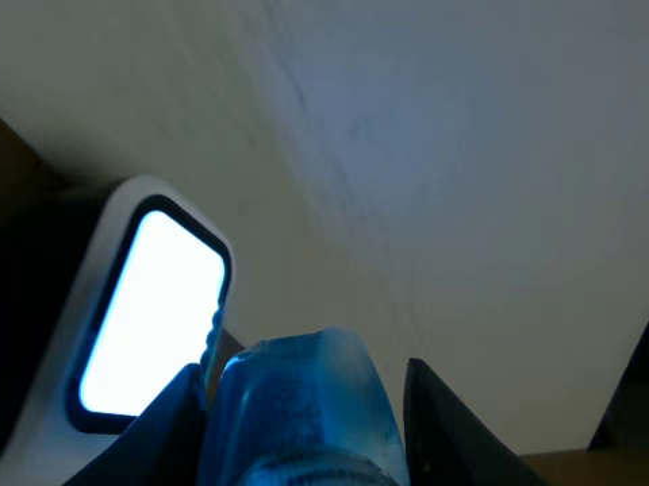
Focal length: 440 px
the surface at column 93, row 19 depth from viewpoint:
16.7 cm
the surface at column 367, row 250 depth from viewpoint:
29.8 cm
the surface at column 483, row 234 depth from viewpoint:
29.7 cm
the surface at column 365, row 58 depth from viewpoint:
19.4 cm
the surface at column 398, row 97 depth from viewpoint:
21.1 cm
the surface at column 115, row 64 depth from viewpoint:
18.2 cm
